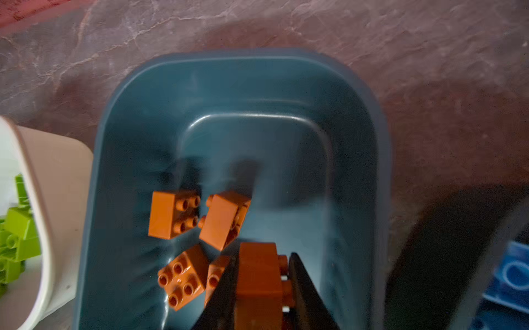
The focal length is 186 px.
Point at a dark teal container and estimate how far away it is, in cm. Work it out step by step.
Location: (234, 56)
Endpoints: (89, 189), (390, 189)
Apparent size = 390 - 89 = 301 px
True size: about 16.3 cm
Depth = focal length * true size / apparent size = 186 * 16.3 / 301 = 10.1 cm
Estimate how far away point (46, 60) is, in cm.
22.9
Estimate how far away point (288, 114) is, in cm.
14.7
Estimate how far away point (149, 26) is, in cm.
19.5
